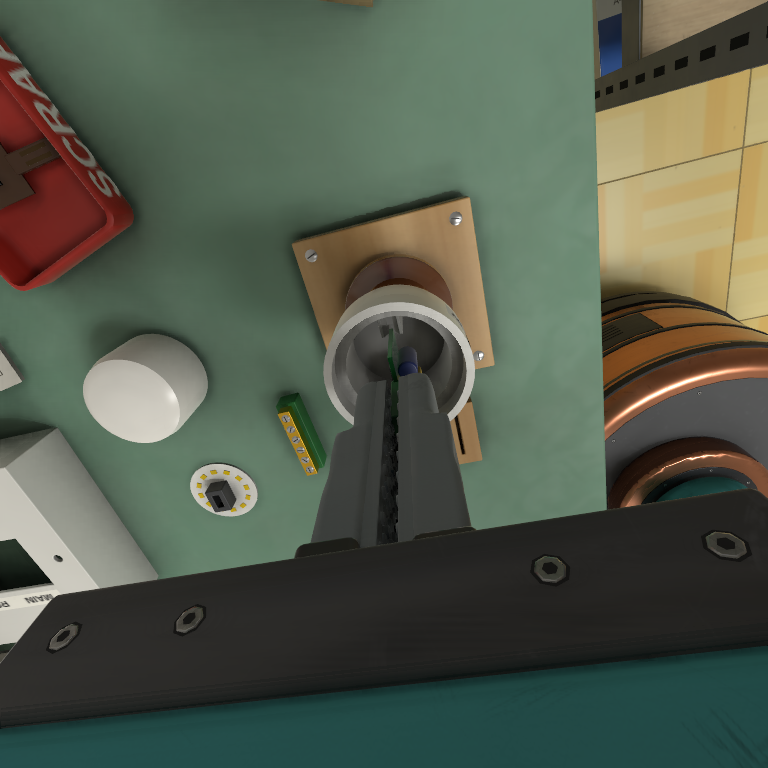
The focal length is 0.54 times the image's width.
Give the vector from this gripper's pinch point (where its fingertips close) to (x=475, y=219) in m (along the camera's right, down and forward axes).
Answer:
(0.046, -0.099, 0.089)

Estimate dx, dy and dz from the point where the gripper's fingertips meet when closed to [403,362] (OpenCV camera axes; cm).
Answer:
(0.2, -1.4, 0.6)

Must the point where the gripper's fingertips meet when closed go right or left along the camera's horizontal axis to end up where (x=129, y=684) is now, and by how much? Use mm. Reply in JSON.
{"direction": "left", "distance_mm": 38}

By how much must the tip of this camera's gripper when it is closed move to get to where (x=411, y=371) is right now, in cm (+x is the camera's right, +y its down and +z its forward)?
(0.5, -1.1, 0.7)

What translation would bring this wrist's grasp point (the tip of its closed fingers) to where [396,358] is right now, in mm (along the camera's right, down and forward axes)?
(0, -16, 15)

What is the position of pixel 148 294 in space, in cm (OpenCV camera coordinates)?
(-14.6, -5.6, 26.7)

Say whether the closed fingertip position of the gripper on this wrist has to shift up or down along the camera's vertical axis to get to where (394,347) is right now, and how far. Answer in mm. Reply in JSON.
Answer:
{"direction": "up", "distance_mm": 21}

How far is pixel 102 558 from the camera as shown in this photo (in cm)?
32.9

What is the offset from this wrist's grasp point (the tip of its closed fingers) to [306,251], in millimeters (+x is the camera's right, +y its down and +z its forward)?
(-49, -81, 89)

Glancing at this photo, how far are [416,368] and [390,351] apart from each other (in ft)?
0.04

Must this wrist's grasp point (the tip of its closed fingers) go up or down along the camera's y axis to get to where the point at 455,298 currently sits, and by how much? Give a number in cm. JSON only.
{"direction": "up", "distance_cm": 5.6}

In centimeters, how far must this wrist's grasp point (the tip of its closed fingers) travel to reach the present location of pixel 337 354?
3.9

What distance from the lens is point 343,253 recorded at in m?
0.24

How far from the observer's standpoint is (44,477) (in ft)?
0.97

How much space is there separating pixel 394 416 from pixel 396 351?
45mm

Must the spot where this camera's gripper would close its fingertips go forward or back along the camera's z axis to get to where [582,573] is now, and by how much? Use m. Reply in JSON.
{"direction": "back", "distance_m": 0.099}

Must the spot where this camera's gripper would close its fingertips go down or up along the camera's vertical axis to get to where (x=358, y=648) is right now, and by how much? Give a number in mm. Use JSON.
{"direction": "down", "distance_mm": 25}

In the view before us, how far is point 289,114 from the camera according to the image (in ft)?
0.73

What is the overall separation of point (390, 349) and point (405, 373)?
11 millimetres

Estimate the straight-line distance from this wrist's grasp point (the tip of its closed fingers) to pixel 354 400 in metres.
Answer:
0.04
